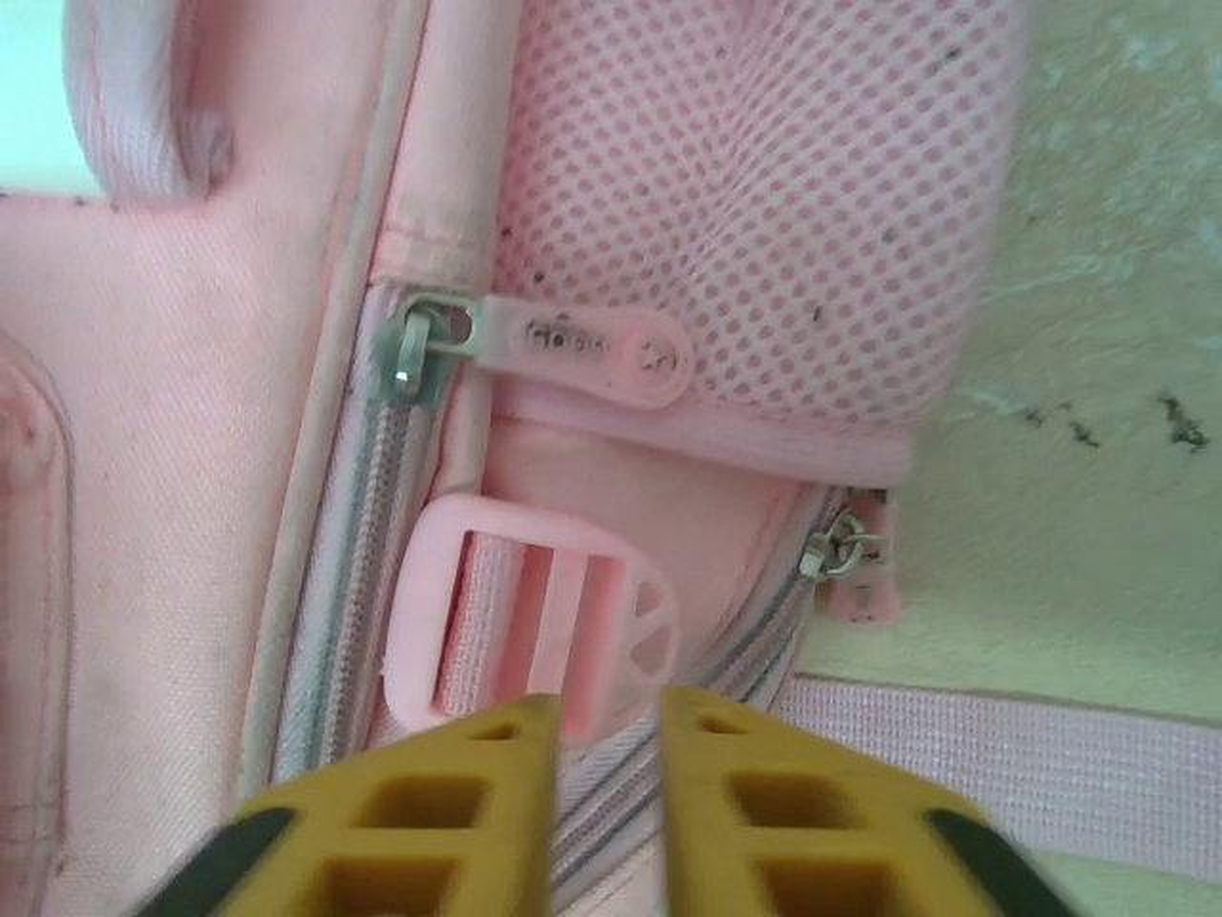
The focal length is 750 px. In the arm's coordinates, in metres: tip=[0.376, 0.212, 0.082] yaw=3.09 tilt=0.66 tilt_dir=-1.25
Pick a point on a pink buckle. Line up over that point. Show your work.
Pink buckle: at (524, 631)
Going straight down, the gripper lands at: (630, 711)
Gap right in the picture ≈ -0.014 m
Gap up in the picture ≈ 0.011 m
Picture right, in the arm's axes = (cos(yaw), sin(yaw)) = (cos(3.09), sin(3.09)) = (-0.999, 0.052)
Picture up, in the arm's axes = (-sin(yaw), cos(yaw)) = (-0.052, -0.999)
Move = gap right × picture right + gap up × picture up = -0.014 × (-0.999, 0.052) + 0.011 × (-0.052, -0.999) = (0.013, -0.012) m
New position = tip + move = (0.376, 0.212) + (0.013, -0.012) = (0.389, 0.200) m
Distance to move = √(0.013² + (-0.012)²) = 0.018 m
Already lined up (within 0.02 m)? 0.018 < 0.02, so yes
